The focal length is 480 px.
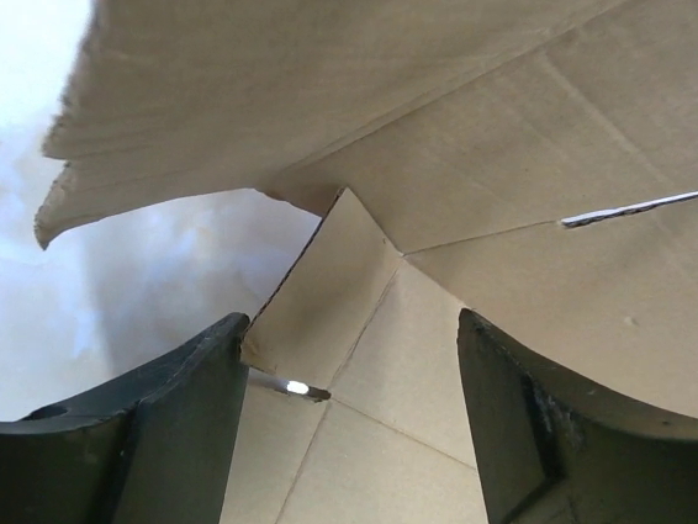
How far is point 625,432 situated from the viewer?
0.061 metres

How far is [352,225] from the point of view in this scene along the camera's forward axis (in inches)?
6.06

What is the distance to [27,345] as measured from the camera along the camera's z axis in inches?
5.40

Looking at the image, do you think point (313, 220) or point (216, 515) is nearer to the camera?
point (216, 515)

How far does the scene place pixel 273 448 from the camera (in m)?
0.172

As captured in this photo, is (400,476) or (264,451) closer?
(264,451)

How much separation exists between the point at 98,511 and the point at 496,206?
0.410 ft

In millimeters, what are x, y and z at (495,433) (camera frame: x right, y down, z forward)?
(33, 38, 108)

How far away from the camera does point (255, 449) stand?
0.553 ft

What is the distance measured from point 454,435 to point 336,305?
0.326 ft

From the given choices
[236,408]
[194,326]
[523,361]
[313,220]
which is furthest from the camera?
[313,220]

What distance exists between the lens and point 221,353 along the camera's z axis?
0.116m

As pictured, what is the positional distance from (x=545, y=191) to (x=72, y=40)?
0.153 meters

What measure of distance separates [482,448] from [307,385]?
7.9 centimetres

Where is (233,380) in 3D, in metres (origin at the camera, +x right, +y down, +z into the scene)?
(-0.031, 0.032, 0.128)

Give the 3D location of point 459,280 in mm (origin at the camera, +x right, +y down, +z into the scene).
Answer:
(47, 8, 203)

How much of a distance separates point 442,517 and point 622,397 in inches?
5.94

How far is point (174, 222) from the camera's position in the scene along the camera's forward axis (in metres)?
0.162

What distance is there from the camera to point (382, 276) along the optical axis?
19.4 cm

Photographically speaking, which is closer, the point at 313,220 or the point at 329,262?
the point at 329,262

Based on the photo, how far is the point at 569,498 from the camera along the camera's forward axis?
71 millimetres

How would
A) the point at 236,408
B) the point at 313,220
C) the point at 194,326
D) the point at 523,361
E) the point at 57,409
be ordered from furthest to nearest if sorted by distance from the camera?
1. the point at 313,220
2. the point at 194,326
3. the point at 236,408
4. the point at 523,361
5. the point at 57,409

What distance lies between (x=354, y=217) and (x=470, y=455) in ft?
0.435
